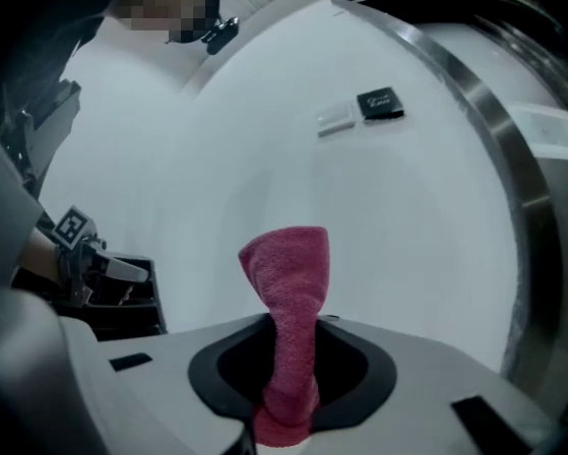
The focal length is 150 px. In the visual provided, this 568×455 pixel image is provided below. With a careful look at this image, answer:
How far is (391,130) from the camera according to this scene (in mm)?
206

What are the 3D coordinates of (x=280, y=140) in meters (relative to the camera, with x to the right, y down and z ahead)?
(-0.010, -0.229, 0.375)

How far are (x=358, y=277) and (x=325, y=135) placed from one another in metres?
0.285

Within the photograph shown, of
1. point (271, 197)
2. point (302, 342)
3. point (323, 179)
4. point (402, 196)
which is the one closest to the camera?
point (302, 342)

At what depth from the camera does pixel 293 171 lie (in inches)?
12.89

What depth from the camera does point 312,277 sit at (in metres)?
0.091

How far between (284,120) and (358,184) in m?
0.305

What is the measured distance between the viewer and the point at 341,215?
24.2 cm

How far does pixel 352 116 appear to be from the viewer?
257 mm

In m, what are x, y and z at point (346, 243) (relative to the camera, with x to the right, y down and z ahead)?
(0.099, 0.024, 0.228)

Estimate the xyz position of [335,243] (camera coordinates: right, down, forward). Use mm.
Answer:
(84, 25, 240)

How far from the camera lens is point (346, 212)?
9.32 inches

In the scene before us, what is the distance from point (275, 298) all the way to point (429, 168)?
267 mm

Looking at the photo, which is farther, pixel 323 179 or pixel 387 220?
pixel 323 179

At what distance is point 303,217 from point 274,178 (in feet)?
0.445

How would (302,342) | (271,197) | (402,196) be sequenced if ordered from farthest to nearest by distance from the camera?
(271,197) → (402,196) → (302,342)

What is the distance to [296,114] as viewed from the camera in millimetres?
361

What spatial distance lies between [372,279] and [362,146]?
226 mm

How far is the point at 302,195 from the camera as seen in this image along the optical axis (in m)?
0.300

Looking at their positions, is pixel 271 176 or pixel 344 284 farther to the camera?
pixel 271 176

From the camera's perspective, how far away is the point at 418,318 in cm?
14.0

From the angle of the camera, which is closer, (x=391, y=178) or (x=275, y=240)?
(x=275, y=240)

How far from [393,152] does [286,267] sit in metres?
0.254
